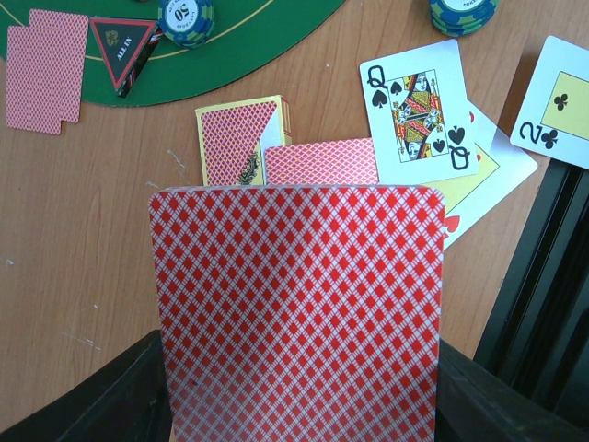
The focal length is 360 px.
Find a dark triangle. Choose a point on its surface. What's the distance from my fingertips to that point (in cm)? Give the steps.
Where the fingertips would meet: pixel (293, 352), depth ~ 9.5 cm
Dark triangle: pixel (121, 37), depth ~ 27.8 cm
Forward = object depth - fingertip depth = 27.8 - 9.5 = 18.3 cm
Right of the fingertips ~ -13.3 cm
Down from the fingertips ~ -17.9 cm
Distance = sqrt(forward**2 + right**2 + down**2) = sqrt(18.3**2 + (-13.3)**2 + (-17.9)**2) = 28.8 cm
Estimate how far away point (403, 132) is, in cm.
24.2
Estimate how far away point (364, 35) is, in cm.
24.3
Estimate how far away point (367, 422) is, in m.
0.060
